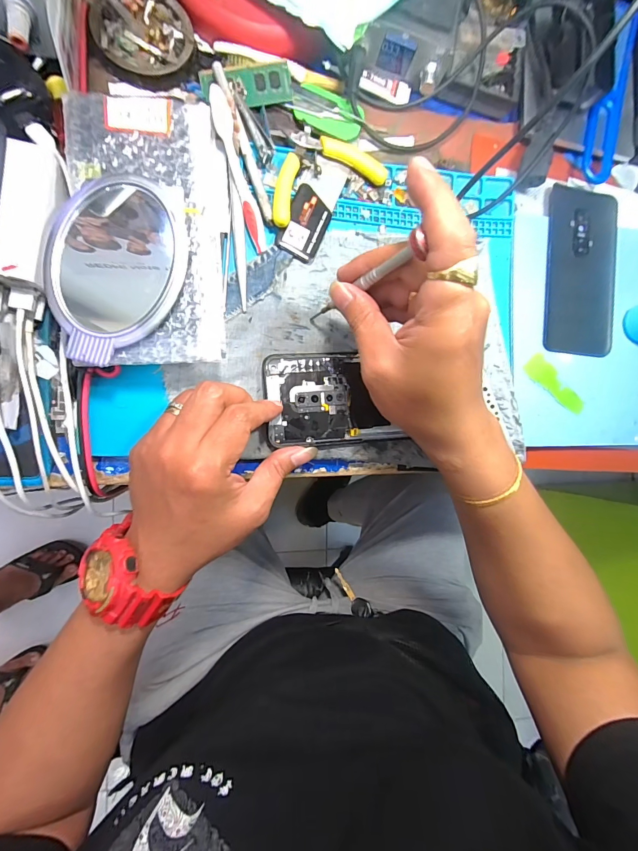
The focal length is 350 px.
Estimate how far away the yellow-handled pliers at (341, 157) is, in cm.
28.2
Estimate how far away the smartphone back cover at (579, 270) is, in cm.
32.2
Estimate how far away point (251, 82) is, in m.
0.272
